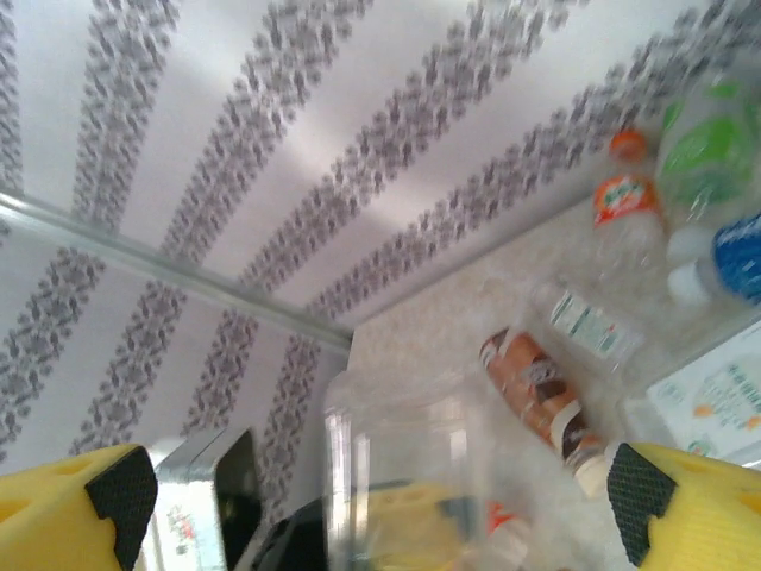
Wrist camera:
**From the wrist camera's view, which side of the orange label located at (624, 195) faces away from the gripper: right or left?**
Right

**If the orange label located at (624, 195) were pushed directly away from the centre of the photo, which way would it move in the image, left or right?**
Right

**Sweeping a ruler's edge bottom-to-top across the picture, which object does it meet first, the orange label located at (624, 195) or the white label located at (583, 321)?**
The white label

**Relative to the white label located at (583, 321), is the camera's pointing error a rightward one?**
No

